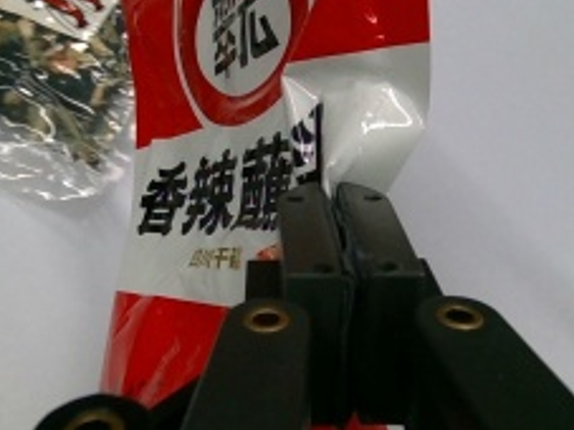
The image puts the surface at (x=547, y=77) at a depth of 0.33 m.
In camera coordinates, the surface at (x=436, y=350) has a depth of 0.07 m.
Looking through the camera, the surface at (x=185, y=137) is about 0.18 m away.
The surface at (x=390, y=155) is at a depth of 0.13 m.
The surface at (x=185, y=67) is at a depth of 0.18 m.
